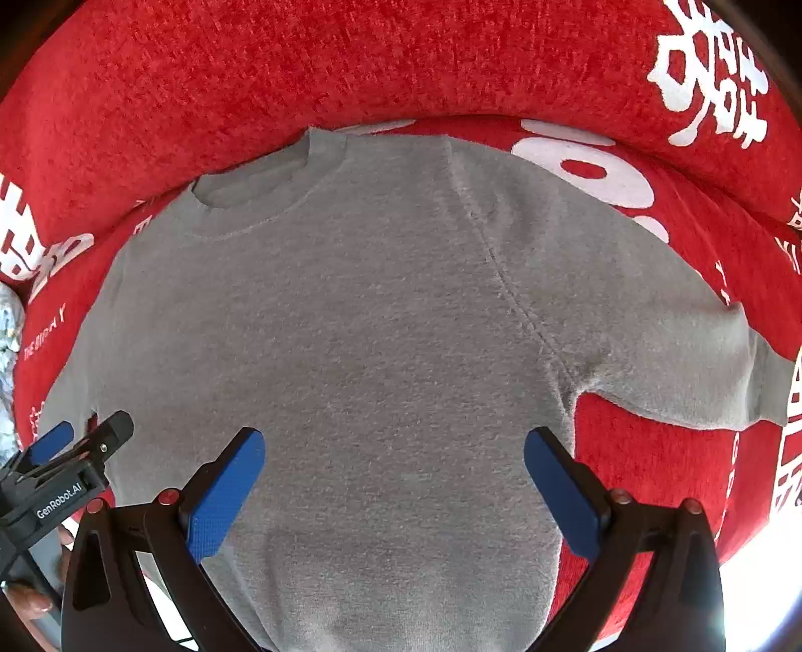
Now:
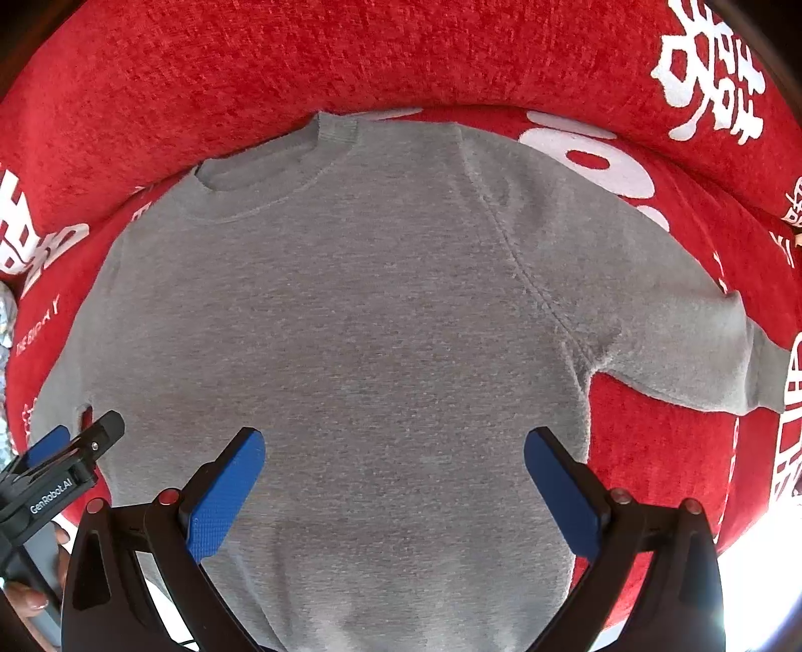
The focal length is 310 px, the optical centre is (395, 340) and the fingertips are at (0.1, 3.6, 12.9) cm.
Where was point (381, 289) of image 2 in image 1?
[366, 310]
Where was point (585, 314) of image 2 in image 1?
[572, 334]
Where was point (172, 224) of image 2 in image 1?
[172, 241]
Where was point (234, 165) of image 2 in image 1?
[229, 182]
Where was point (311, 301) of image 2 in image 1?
[299, 321]
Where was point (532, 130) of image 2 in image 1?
[525, 139]
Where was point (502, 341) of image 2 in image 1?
[485, 363]
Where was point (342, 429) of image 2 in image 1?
[328, 445]
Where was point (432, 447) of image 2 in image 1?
[413, 465]
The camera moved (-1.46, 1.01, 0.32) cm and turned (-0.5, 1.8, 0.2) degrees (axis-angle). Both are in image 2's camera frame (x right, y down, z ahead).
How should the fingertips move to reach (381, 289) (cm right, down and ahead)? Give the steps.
Match in image 1: (366, 310)
Lens distortion: small
Corrected for the turn = (366, 310) rotated by (0.5, -1.8, -0.2) degrees = (356, 307)
Disparity in x = 356 - 381 = -25 px
Pixels from centre = 356 - 395 = -39 px
Depth = (focal length * move right - pixels from centre * move ahead) / disparity = (310 * (-1.46) - (-39) * 0.32) / (-25) = (-452.6 - (-12.48)) / (-25) = -440.12 / (-25) = 17.6 cm
Right of the camera = (x - centre x) * depth / focal length = (381 - 395) * 17.6 / 310 = -0.8 cm
Down from the camera = (y - centre y) * depth / focal length = (289 - 340) * 17.6 / 310 = -2.9 cm
Offset = (right, down, depth) - fingertips = (-0.8, -2.9, 17.6) - (0.1, 3.6, 12.9) = (-0.9, -6.5, 4.7) cm
Is that point where the fingertips would close? no
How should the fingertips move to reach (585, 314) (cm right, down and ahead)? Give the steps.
Match in image 1: (572, 334)
Lens distortion: too large to triangulate
Estimated depth ≈ 15.9 cm
Right of the camera ≈ 11.3 cm
Down from the camera ≈ -1.6 cm
Offset = (right, down, depth) - fingertips = (11.3, -1.6, 15.9) - (0.1, 3.6, 12.9) = (11.2, -5.2, 3.0) cm
Is that point where the fingertips would close? no
